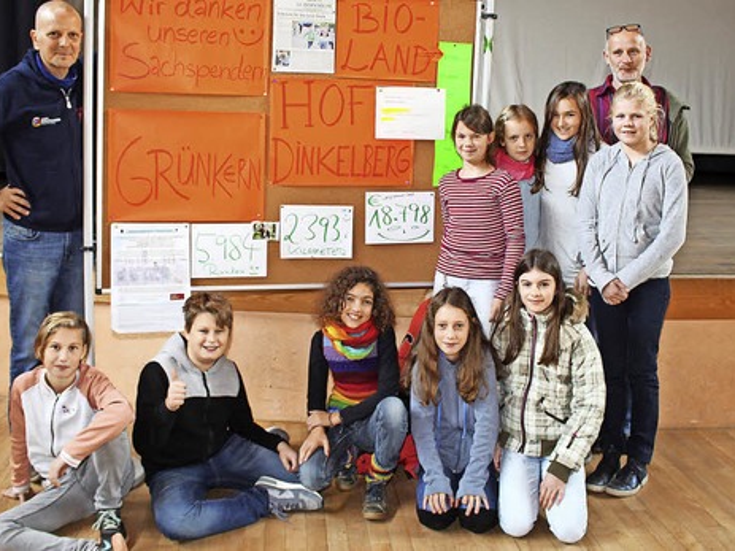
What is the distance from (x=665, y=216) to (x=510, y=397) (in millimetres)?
666

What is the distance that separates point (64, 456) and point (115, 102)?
40.2 inches

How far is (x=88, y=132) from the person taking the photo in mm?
3056

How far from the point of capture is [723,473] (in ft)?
11.2

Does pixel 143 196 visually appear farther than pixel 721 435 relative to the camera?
No

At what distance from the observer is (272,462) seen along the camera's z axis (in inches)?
121

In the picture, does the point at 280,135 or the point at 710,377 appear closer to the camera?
the point at 280,135

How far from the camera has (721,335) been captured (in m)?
3.82

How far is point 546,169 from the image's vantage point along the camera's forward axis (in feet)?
10.4

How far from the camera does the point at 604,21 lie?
7.66 m

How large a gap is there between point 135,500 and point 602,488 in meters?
1.37

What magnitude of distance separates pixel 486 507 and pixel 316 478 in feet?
1.63

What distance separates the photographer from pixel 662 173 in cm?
296

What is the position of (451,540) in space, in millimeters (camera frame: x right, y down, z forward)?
(224, 706, 2836)

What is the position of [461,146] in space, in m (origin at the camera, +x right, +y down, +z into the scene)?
(0.27, -0.37, 3.03)

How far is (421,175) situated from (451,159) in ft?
0.35

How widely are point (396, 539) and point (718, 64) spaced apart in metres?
6.20

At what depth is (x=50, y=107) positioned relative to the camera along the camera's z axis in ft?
10.0

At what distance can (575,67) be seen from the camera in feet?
25.1

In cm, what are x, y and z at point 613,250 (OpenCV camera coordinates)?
(70, -7, 303)
